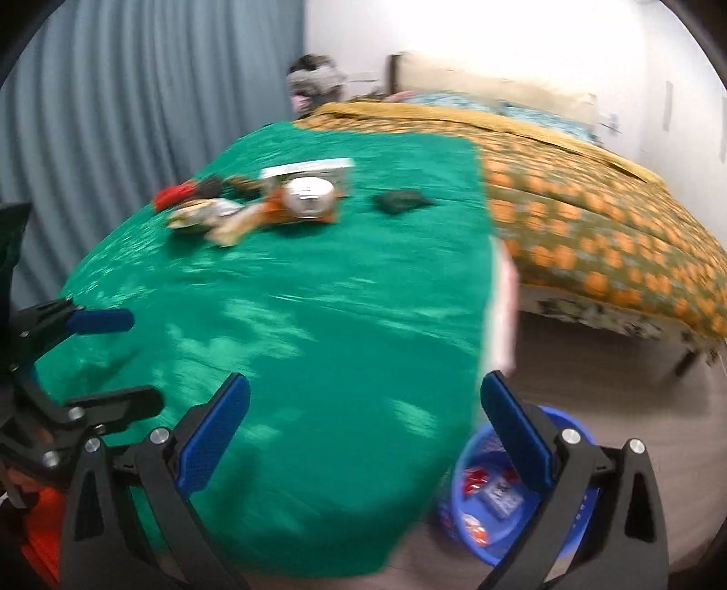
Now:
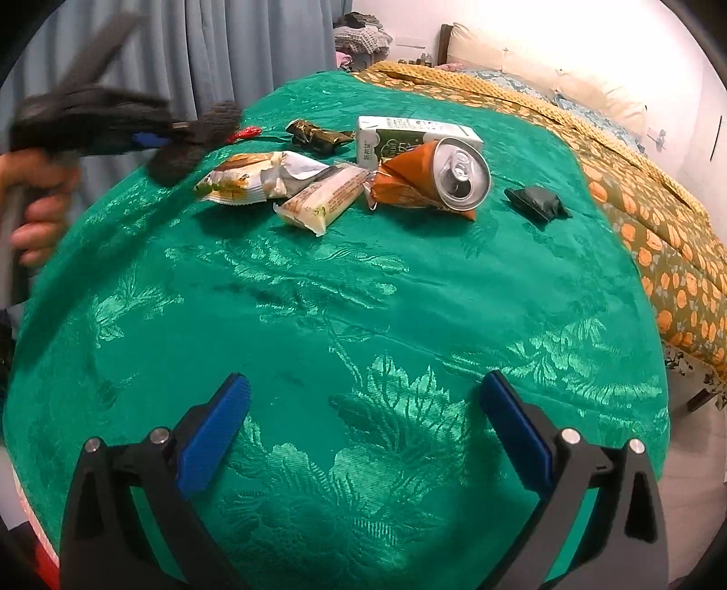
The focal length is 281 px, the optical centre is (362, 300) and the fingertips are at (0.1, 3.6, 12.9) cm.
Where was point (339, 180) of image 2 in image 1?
[246, 213]
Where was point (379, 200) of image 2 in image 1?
[270, 222]
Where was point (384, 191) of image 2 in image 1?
[271, 215]
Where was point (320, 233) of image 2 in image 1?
[232, 246]
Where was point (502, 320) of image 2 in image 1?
[323, 273]
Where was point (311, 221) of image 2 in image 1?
[226, 239]
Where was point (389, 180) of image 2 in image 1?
[272, 208]
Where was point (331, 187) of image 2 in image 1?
[239, 218]
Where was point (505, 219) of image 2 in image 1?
[361, 217]
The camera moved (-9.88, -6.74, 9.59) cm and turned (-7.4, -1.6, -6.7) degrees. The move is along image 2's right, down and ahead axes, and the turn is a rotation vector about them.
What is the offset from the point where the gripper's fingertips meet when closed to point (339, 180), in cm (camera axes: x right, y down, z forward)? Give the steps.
Match in image 1: (246, 213)
Lens distortion: too large to triangulate
Estimated depth ≈ 18.8 cm
Right of the camera ≈ -1.7 cm
Down from the camera ≈ -8.6 cm
From the fingertips = (right, down, depth) − fingertips = (-1.7, -8.6, 18.8) − (0.1, 3.6, 12.9) = (-1.8, -12.2, 5.9) cm
Between the fingers? no
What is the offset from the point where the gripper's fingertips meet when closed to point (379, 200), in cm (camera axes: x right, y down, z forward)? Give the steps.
Match in image 1: (270, 222)
Lens distortion: too large to triangulate
Estimated depth ≈ 19.3 cm
Right of the camera ≈ 1.2 cm
Down from the camera ≈ -7.2 cm
From the fingertips = (right, down, depth) − fingertips = (1.2, -7.2, 19.3) − (0.1, 3.6, 12.9) = (1.1, -10.8, 6.4) cm
Between the fingers? no
